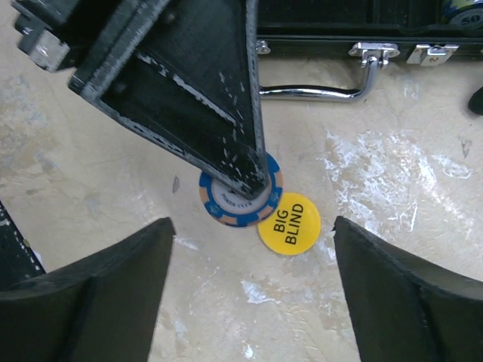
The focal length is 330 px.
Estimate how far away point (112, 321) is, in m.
0.088
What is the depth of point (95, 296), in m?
0.079
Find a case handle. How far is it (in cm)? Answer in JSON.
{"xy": [376, 52], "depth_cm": 23.7}
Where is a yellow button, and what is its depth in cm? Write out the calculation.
Position in the image: (289, 230)
Opposite edges: (273, 250), (312, 202)
Size in pixels = √((312 − 273)² + (250 − 202)²) = 62 px
True size ≈ 4.9 cm
Distance = focal length × true size ÷ size in pixels = 330 × 4.9 ÷ 62 = 26.1 cm
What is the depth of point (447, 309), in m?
0.063
